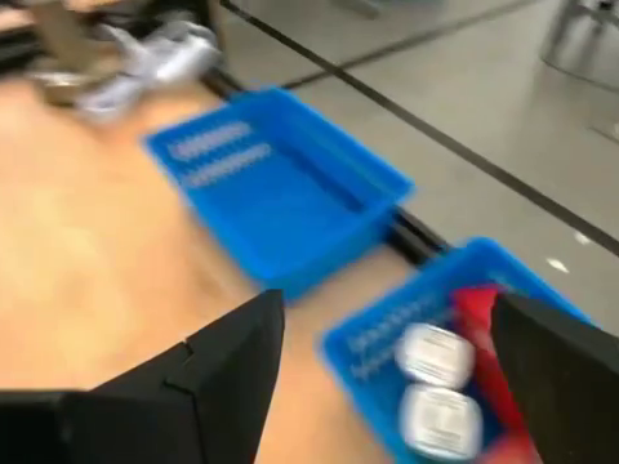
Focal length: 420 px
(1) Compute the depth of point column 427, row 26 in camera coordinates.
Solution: 253.1 centimetres
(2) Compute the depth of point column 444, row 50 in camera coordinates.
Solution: 231.1 centimetres
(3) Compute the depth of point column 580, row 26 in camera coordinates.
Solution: 243.1 centimetres
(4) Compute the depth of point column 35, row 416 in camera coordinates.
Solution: 3.7 centimetres
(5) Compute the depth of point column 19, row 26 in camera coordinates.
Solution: 53.2 centimetres
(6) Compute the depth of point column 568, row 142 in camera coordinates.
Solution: 171.2 centimetres
